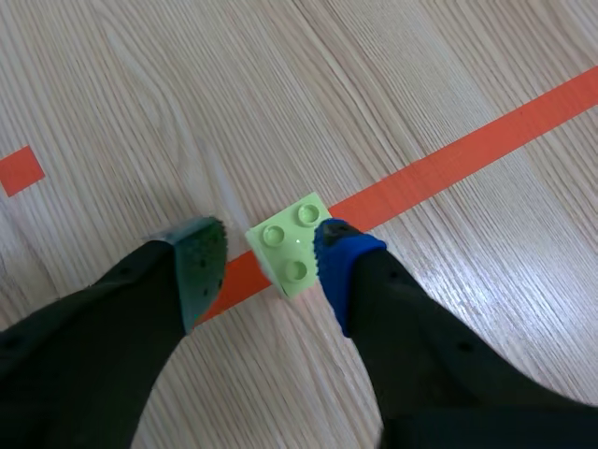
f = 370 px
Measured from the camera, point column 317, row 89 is 21.1 centimeters away.
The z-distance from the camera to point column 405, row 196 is 20.0 centimeters.
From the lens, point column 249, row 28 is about 21.7 centimeters away.
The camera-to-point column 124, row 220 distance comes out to 18.8 centimeters.
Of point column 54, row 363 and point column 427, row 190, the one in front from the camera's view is point column 54, row 363.
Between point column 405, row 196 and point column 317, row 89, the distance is 7.9 centimeters.
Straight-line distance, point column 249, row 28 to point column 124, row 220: 13.3 centimeters.
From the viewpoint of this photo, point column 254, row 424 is 17.1 centimeters away.
